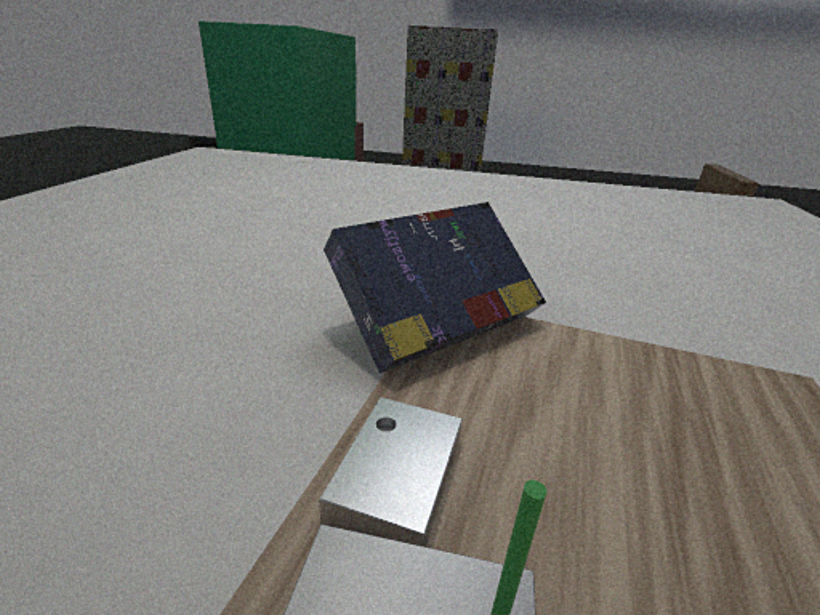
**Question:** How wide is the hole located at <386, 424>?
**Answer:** 0.01 metres

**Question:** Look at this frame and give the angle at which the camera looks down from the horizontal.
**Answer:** 29 deg

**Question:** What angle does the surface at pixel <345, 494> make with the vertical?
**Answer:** 90 deg

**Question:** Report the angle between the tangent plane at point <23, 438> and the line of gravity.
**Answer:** 90 deg

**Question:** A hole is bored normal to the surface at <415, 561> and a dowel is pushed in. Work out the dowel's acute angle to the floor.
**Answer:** 90 deg

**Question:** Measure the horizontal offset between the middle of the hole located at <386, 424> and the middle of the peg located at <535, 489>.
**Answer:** 0.10 metres

